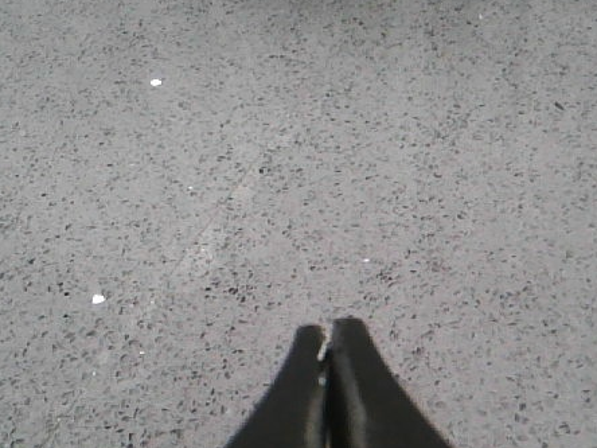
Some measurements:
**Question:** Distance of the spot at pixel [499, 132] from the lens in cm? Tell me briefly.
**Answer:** Looks like 32.0 centimetres.

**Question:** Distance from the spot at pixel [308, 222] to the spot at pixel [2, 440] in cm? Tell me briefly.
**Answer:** They're about 14.4 centimetres apart.

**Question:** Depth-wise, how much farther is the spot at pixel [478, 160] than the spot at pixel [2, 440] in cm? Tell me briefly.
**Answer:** 5.9 centimetres, approximately.

